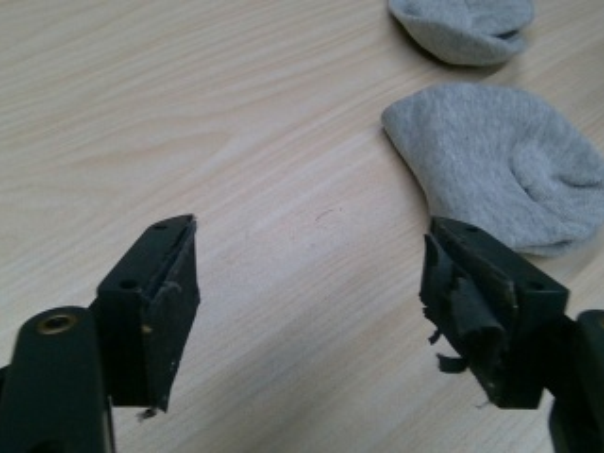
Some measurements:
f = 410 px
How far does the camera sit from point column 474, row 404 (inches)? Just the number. 5.1
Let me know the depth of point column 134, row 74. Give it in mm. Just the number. 201
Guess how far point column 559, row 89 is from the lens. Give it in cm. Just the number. 22.3
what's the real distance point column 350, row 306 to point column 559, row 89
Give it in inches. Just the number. 6.9
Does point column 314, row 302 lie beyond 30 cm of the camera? no
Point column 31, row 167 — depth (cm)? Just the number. 16.3
